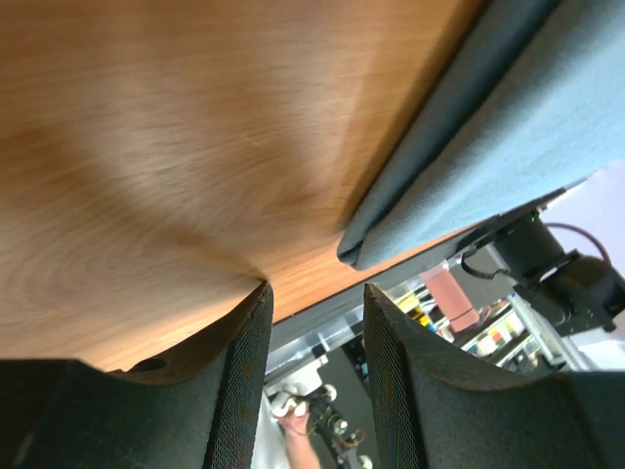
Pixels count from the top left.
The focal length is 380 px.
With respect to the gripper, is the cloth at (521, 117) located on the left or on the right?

right

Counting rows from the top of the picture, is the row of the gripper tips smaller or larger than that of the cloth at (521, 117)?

larger

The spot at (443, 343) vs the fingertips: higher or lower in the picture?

lower

